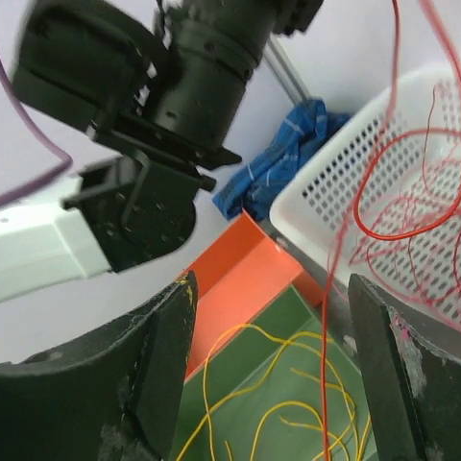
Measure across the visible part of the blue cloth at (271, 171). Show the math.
Actual size ≈ 23.0 cm
Edges: (230, 218), (327, 110)
Size in pixels = √((327 − 230)² + (218 − 110)²) = 145 px
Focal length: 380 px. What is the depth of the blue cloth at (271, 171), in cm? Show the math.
Distance = focal length × actual size ÷ size in pixels = 380 × 23.0 ÷ 145 = 60.3 cm
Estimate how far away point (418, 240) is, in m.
0.41
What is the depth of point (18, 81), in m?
0.18
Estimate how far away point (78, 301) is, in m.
0.65
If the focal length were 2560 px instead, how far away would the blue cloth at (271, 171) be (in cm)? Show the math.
Distance = focal length × actual size ÷ size in pixels = 2560 × 23.0 ÷ 145 = 406.1 cm
